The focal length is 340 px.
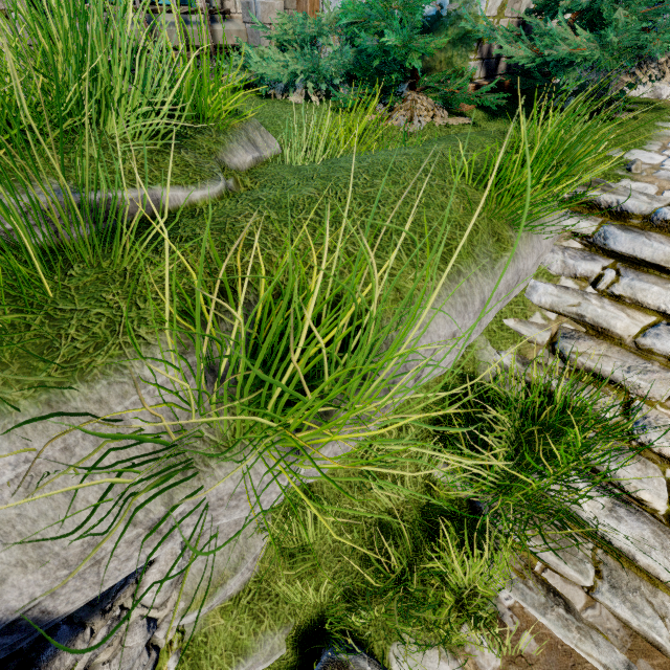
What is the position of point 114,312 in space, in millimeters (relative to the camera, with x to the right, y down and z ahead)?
(-843, -86, 1281)

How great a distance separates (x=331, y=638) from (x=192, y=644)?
1.00 meters

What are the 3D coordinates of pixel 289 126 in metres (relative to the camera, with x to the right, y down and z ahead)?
(-0.49, -2.26, 3.62)

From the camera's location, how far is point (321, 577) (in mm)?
2520

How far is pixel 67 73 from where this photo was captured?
1.81 m

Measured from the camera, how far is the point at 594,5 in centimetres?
354

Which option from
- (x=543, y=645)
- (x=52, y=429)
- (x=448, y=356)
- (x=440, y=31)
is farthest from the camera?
(x=440, y=31)

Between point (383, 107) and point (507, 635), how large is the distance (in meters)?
5.08

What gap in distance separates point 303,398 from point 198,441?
54 centimetres

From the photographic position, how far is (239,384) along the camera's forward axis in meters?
1.06

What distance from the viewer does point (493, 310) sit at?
2.07 m

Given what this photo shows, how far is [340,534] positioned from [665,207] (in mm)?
3884

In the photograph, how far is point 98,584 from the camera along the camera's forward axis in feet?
3.92

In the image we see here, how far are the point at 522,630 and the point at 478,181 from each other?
3.15 meters

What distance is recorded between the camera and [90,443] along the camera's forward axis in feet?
3.65

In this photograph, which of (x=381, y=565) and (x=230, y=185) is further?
(x=381, y=565)

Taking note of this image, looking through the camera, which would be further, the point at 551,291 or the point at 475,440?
the point at 551,291

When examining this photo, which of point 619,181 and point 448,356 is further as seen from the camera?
point 619,181

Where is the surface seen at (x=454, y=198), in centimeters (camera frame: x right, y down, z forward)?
(83, -95, 232)

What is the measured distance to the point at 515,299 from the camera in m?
3.06

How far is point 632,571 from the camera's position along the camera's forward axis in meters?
2.29

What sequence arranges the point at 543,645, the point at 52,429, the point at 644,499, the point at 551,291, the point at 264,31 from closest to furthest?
the point at 52,429
the point at 543,645
the point at 644,499
the point at 551,291
the point at 264,31

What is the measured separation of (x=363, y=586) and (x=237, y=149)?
134 inches
